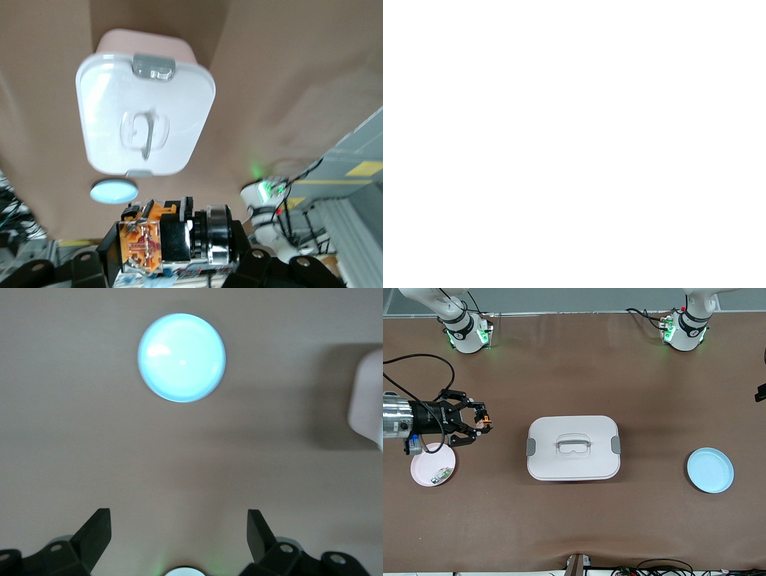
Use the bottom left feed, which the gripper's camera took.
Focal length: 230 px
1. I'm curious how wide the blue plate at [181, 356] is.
roughly 19.5 centimetres
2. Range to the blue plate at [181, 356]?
The blue plate at [181, 356] sits about 52.0 centimetres away.
